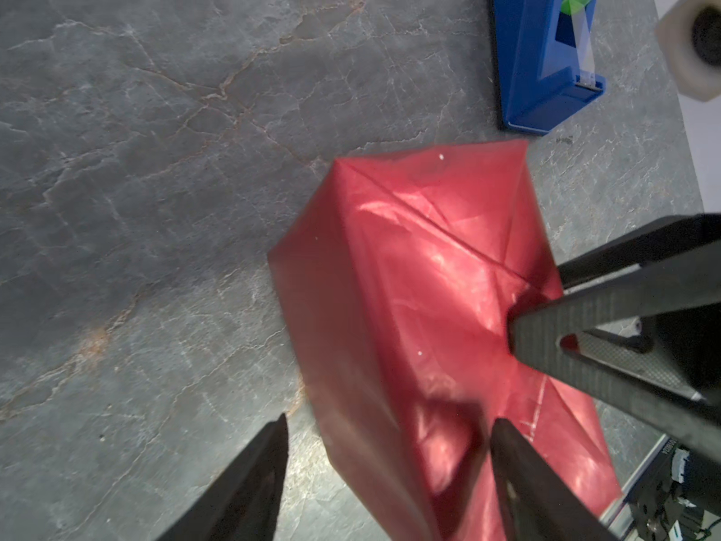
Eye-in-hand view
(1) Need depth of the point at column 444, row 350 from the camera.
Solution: Approximately 4 inches.
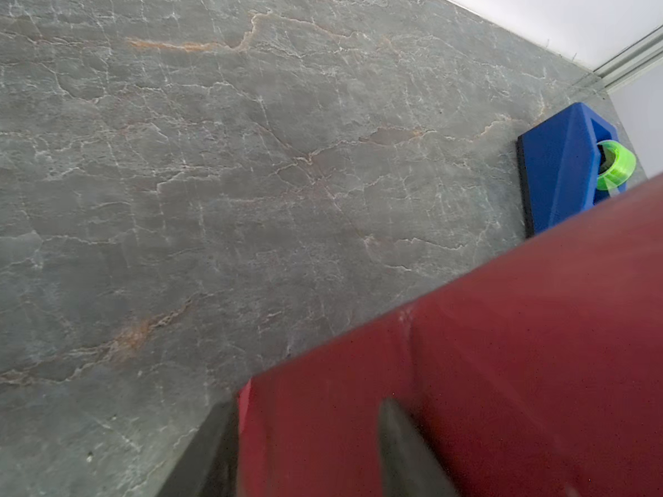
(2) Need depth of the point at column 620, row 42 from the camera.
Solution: Approximately 25 inches.
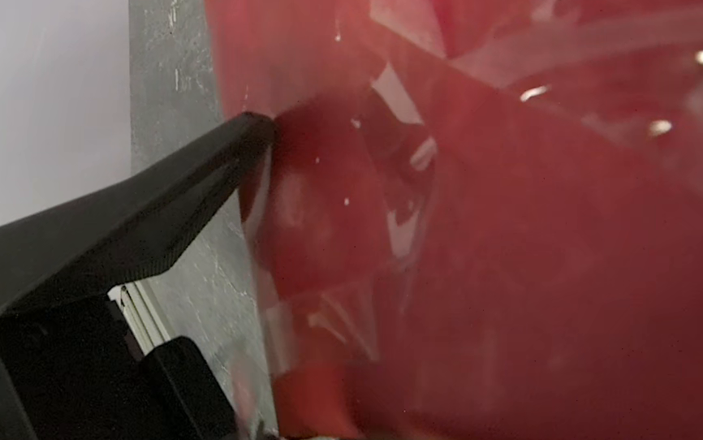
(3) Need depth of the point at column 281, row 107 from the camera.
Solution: Approximately 5 inches.
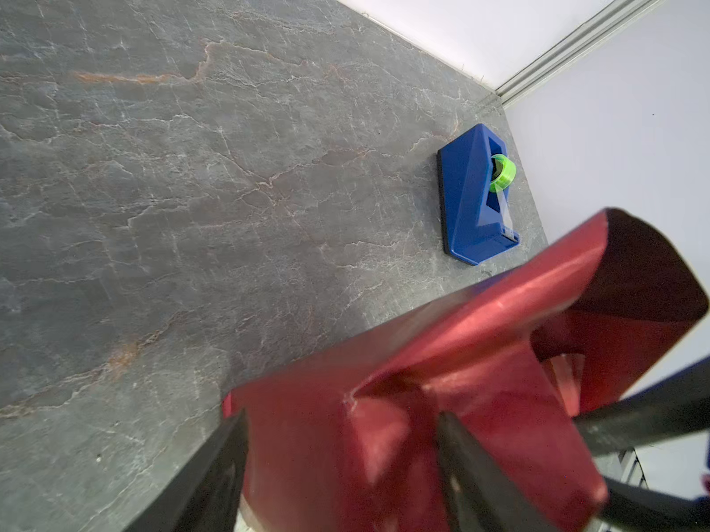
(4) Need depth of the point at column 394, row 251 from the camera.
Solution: Approximately 13 inches.
